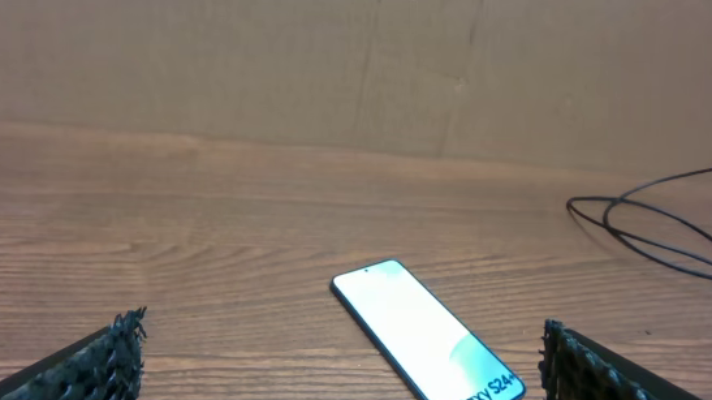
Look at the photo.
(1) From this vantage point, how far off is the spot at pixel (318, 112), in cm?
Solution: 61.0 cm
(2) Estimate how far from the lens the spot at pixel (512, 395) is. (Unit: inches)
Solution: 11.6 in
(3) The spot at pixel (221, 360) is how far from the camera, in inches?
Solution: 11.3 in
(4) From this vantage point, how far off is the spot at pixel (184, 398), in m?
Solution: 0.258 m
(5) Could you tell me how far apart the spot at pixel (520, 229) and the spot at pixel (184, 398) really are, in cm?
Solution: 40.8 cm
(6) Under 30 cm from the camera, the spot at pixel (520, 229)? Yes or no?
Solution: No
